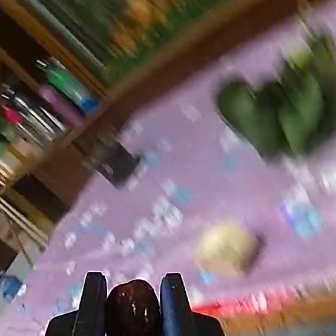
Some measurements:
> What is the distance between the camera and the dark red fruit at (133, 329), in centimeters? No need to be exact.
10 cm
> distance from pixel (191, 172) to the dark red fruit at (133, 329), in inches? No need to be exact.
14 in
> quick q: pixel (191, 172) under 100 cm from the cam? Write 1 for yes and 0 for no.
1
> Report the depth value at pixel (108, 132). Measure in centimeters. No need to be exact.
166 cm
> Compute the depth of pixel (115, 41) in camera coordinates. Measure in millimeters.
1495 mm
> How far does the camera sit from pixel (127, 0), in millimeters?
1332 mm
